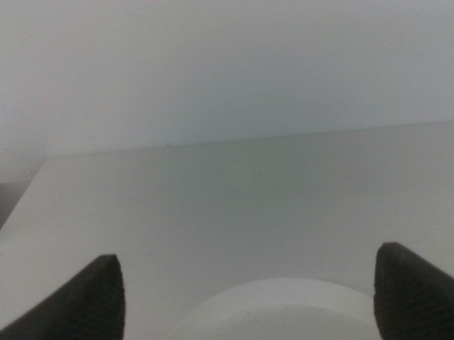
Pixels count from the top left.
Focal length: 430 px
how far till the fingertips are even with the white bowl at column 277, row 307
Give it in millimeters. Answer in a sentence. The fingertips would draw even with the white bowl at column 277, row 307 after a forward move of 184 mm.
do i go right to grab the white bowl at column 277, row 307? yes
